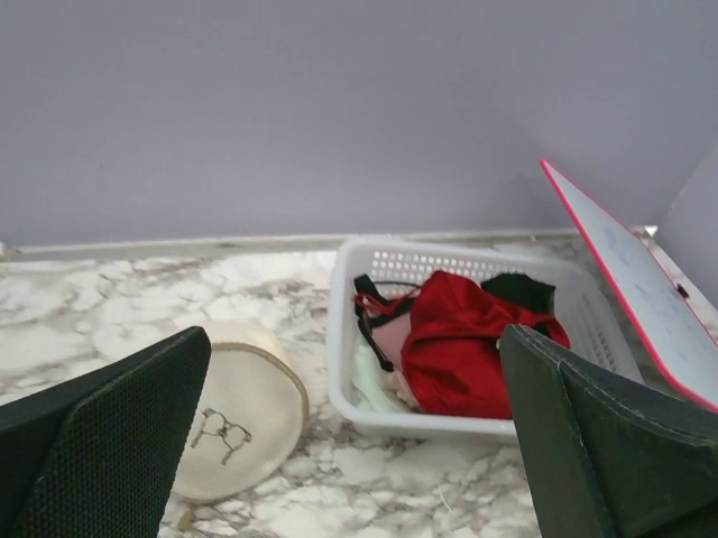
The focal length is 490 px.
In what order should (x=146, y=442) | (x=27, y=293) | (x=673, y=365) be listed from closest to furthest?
(x=146, y=442) < (x=673, y=365) < (x=27, y=293)

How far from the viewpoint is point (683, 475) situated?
60 millimetres

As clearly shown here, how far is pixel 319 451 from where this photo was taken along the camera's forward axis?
1.751 feet

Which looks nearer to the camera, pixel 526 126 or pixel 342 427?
pixel 342 427

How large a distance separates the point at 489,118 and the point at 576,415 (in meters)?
0.67

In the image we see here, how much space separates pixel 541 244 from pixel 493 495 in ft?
1.59

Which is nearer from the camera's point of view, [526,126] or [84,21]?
[84,21]

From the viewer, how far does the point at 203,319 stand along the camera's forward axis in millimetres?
641

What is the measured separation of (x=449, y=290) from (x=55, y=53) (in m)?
0.51

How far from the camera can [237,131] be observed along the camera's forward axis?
642 mm

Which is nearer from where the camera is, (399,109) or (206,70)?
(206,70)

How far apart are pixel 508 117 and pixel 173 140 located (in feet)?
1.53

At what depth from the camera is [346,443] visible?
21.37 inches

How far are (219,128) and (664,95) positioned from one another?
0.67 metres

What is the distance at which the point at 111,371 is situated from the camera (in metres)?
0.11

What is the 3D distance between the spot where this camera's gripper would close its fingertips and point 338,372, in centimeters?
34.7

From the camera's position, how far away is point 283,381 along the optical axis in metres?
0.49

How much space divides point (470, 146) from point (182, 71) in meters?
0.41

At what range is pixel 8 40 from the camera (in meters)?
0.52

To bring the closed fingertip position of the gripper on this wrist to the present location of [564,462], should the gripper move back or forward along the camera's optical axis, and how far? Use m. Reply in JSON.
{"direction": "back", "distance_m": 0.051}

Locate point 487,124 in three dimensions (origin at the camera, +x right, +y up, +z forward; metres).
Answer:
(0.189, 0.211, 0.707)

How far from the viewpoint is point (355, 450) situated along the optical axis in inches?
21.20

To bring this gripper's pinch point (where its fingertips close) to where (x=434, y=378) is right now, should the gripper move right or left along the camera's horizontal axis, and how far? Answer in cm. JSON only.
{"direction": "right", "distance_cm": 7.7}

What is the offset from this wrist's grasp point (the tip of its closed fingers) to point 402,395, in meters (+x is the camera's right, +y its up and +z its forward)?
(0.047, -0.111, 0.354)

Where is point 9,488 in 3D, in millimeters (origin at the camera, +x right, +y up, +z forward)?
(-49, -31, 69)

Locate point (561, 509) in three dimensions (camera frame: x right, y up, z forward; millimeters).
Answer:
(43, -51, 101)

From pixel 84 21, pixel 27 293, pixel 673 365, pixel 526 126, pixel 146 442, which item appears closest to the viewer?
pixel 146 442
